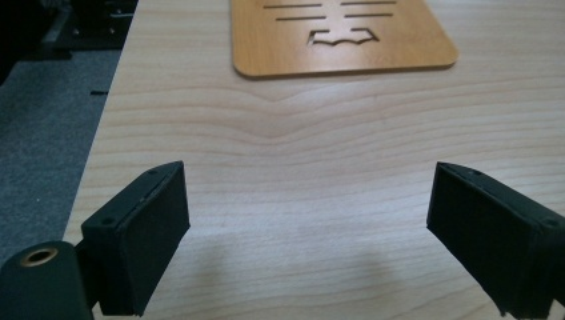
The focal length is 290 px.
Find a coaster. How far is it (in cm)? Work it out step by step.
Location: (297, 36)
Edge pixels: (232, 38), (448, 38)
Size in the image = 448 - 232 = 216 px
Physical size ~ 14.1 cm
Depth = focal length * physical size / size in the image = 290 * 14.1 / 216 = 18.9 cm
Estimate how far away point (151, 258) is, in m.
0.073
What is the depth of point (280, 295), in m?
0.110
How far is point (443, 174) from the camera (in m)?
0.086
